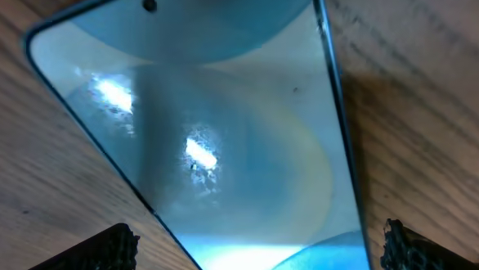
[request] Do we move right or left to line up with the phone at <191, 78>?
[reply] left
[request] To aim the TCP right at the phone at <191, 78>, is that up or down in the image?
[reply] up
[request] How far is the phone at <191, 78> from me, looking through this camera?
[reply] approx. 0.073 m
